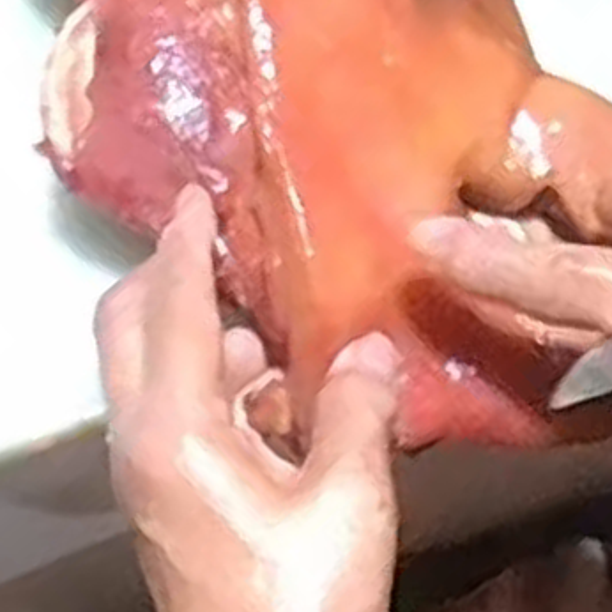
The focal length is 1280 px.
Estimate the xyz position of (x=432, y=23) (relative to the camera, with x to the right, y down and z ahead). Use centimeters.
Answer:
(4.0, -8.9, 39.9)

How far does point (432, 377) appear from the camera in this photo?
37.5 cm

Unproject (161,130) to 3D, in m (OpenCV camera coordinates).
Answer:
(-0.043, -0.052, 0.380)

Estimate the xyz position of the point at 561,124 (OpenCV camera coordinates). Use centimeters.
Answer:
(8.1, -5.7, 39.8)

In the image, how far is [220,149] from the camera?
14.80 inches

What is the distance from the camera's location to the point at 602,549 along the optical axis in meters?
0.772

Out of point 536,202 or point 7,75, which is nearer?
point 536,202

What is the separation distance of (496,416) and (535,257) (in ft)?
0.229

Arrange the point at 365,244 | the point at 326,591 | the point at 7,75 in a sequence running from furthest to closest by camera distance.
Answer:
the point at 7,75 > the point at 365,244 > the point at 326,591

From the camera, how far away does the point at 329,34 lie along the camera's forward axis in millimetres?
379

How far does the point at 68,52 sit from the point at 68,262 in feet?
0.240

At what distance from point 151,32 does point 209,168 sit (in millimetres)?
47

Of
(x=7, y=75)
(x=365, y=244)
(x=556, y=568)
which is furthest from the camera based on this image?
(x=556, y=568)

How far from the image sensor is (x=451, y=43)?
0.401m

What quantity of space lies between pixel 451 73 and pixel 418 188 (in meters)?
0.044

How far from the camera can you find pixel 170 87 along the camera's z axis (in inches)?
14.91

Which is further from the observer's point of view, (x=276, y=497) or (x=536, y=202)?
(x=536, y=202)

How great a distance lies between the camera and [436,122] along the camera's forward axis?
0.388 metres

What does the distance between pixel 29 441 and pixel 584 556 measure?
45.2 centimetres

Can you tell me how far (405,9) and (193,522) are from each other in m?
0.175

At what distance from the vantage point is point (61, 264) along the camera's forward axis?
1.419 ft

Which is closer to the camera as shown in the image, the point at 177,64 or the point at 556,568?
the point at 177,64

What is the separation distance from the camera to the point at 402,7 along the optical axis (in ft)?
1.298
